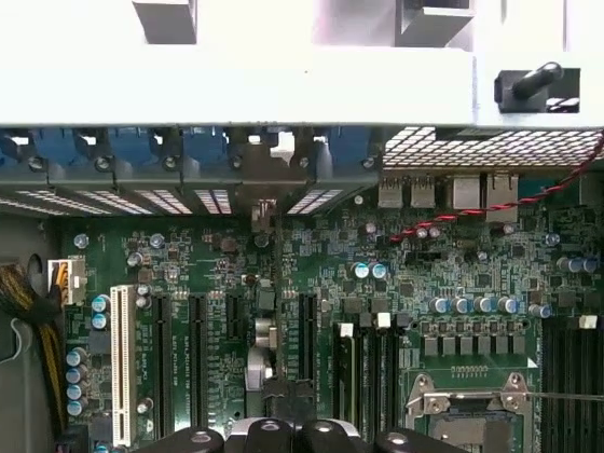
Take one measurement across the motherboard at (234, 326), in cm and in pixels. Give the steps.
Real size ≈ 27.4 cm
Opposite edges: (64, 322), (541, 334)
Size in the image = √((541 - 64)² + (334 - 322)²) = 477 px
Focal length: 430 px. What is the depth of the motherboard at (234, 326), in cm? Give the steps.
Distance = focal length × real size / size in the image = 430 × 27.4 / 477 = 24.7 cm
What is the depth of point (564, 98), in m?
0.094
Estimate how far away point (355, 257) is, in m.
0.241
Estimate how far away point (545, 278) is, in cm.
24.6
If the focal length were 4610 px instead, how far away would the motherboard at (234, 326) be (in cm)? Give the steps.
Distance = focal length × real size / size in the image = 4610 × 27.4 / 477 = 264.8 cm
